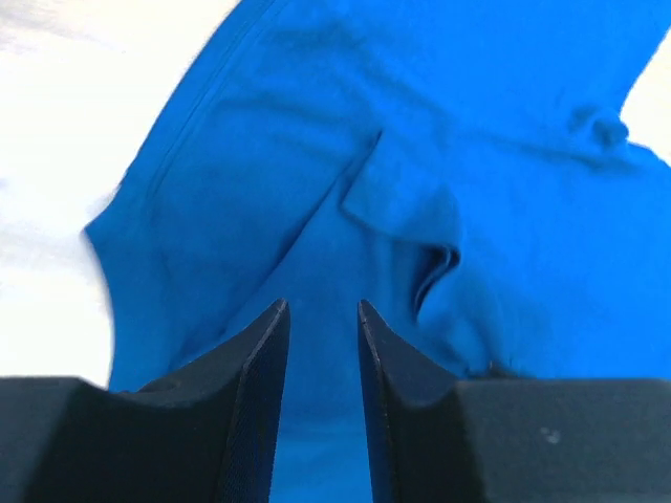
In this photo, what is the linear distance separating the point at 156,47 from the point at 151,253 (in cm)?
8.5

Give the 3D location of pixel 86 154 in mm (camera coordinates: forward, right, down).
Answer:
(164, -102, -41)

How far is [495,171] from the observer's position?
0.23 m

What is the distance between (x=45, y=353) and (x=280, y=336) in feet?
0.38

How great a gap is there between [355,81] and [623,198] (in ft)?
0.68

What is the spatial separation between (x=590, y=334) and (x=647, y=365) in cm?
7.5

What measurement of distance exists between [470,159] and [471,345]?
10.7 cm

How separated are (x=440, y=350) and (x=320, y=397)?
0.07 meters

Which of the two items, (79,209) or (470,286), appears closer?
(79,209)

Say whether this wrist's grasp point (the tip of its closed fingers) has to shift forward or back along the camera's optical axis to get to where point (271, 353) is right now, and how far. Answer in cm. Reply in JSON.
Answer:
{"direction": "back", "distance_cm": 4.2}

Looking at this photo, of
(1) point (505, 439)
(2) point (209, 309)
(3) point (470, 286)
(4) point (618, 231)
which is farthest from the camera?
(4) point (618, 231)

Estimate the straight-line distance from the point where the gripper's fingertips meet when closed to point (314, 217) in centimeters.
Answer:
6.0

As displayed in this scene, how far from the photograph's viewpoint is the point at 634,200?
28.0 centimetres

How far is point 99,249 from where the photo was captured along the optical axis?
0.17 meters

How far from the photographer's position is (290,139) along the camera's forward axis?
0.19 m

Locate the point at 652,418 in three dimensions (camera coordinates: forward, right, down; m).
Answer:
(0.031, 0.024, 0.012)

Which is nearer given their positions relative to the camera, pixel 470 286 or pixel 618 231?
pixel 470 286

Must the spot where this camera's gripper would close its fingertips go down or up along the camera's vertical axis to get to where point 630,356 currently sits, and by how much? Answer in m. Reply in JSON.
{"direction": "down", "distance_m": 0.057}

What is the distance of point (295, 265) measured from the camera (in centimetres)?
19.5

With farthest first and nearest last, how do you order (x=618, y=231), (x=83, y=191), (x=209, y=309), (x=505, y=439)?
(x=618, y=231) > (x=209, y=309) > (x=83, y=191) > (x=505, y=439)

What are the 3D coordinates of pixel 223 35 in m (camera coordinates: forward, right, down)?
(0.173, -0.049, -0.094)

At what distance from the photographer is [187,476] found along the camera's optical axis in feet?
0.19

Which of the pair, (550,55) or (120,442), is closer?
(120,442)

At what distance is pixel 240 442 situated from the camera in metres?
0.08

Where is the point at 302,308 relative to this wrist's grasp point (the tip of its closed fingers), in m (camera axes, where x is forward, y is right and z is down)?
(0.051, -0.011, 0.007)

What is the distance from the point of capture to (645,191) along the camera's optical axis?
28.3 centimetres

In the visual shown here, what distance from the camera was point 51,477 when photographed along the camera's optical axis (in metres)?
0.03
